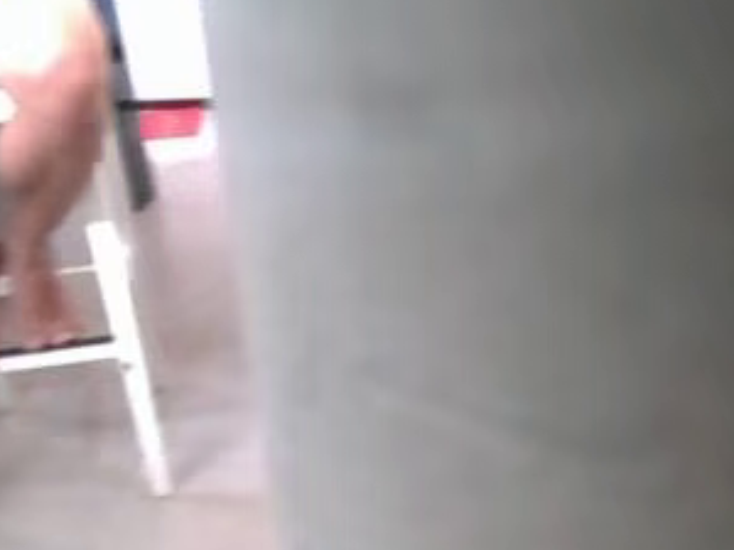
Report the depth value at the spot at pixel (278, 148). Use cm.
5.5 centimetres

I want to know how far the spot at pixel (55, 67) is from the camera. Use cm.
127.1 centimetres

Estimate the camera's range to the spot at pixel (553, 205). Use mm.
46 millimetres

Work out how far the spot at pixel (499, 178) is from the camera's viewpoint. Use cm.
4.7 centimetres

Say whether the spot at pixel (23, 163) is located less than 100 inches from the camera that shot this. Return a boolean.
True

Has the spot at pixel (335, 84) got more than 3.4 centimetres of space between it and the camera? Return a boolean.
True

